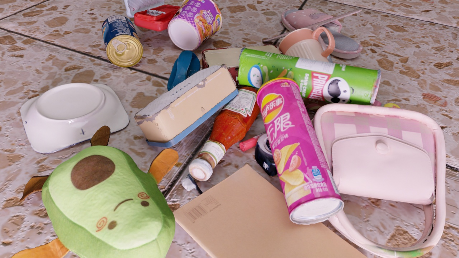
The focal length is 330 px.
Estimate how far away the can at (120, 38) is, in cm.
72.8
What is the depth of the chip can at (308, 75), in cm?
57.4
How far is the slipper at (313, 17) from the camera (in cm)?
87.2
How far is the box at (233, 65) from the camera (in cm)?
68.1
